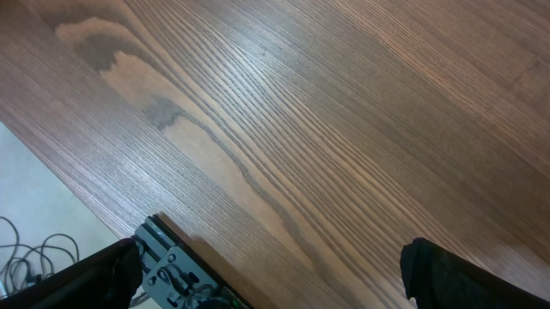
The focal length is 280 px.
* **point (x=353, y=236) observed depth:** 339 millimeters
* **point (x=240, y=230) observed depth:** 351 millimeters
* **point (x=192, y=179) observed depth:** 360 millimeters
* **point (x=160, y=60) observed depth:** 374 millimeters
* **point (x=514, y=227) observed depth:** 323 millimeters
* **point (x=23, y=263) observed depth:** 372 millimeters
